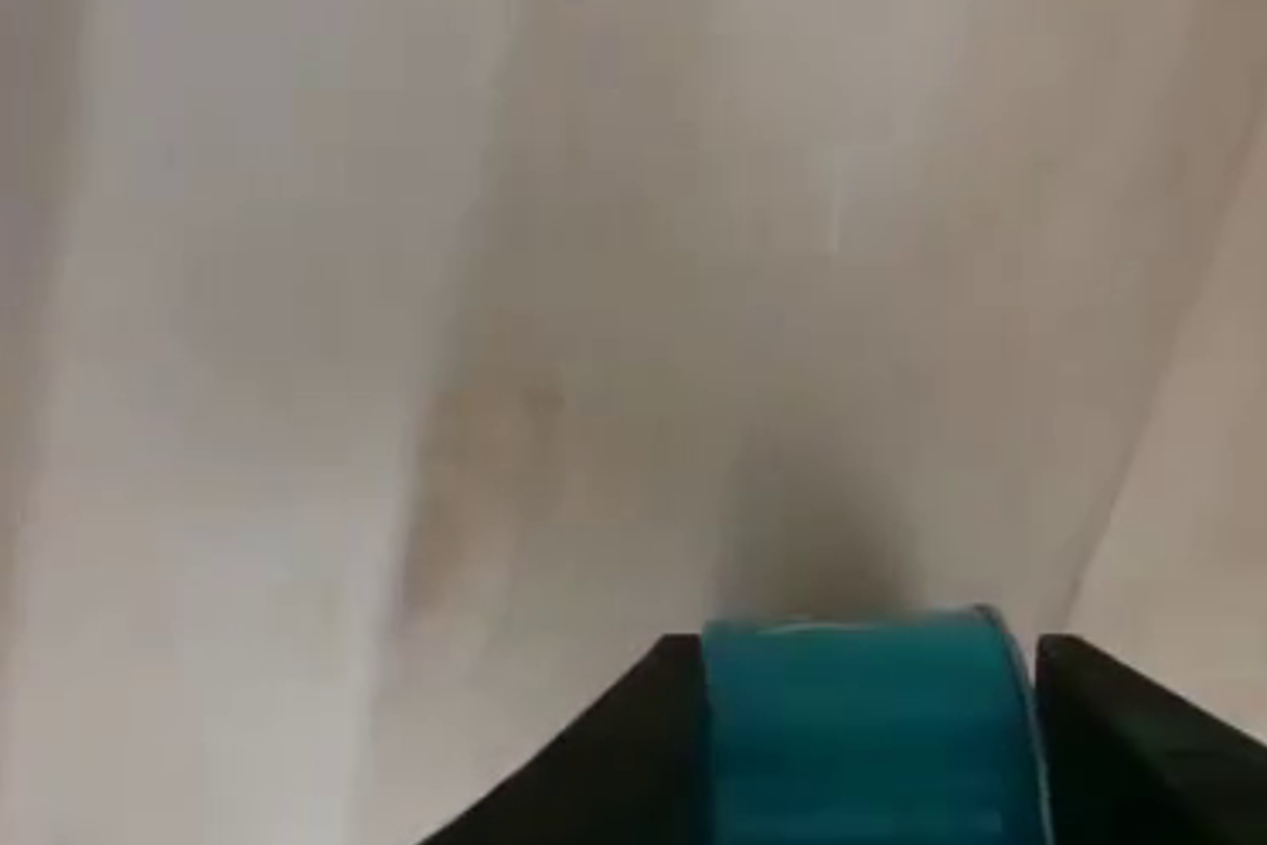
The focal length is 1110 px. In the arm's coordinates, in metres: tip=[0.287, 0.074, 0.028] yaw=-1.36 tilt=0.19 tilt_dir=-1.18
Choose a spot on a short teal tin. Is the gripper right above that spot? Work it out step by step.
Short teal tin: at (849, 792)
Going straight down, the gripper lands at: (882, 677)
Error right in the picture ≈ -0.008 m
Error up in the picture ≈ 0.000 m
Picture right, in the arm's axes = (cos(yaw), sin(yaw)) = (cos(-1.36), sin(-1.36)) = (0.209, -0.978)
Picture up, in the arm's axes = (-sin(yaw), cos(yaw)) = (0.978, 0.209)
Move = error right · picture right + error up · picture up = -0.008 · (0.209, -0.978) + 0.000 · (0.978, 0.209) = (-0.002, 0.008) m
New position = tip + move = (0.287, 0.074) + (-0.002, 0.008) = (0.285, 0.082) m
Distance to move = √((-0.002)² + 0.008²) = 0.008 m
Lined up (within 0.02 m)? 0.008 < 0.02, so yes
